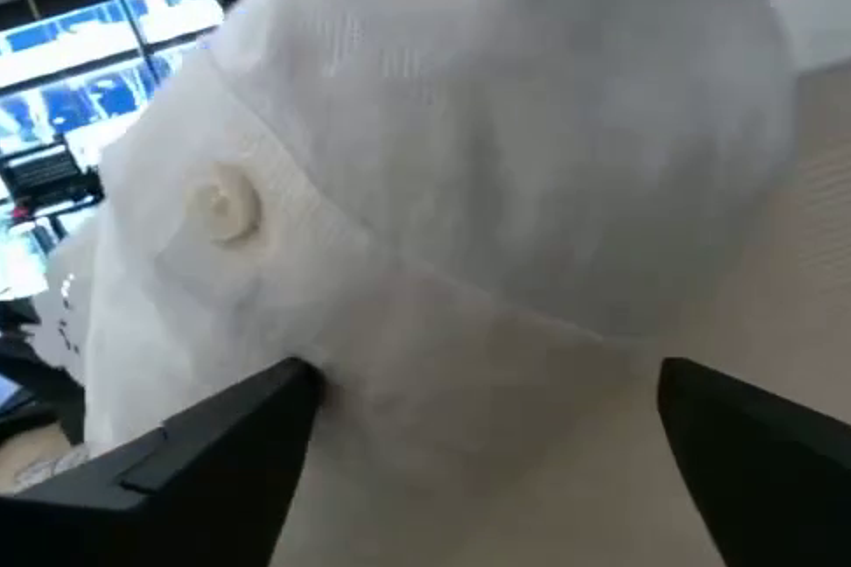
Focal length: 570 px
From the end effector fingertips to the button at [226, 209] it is 59 mm.
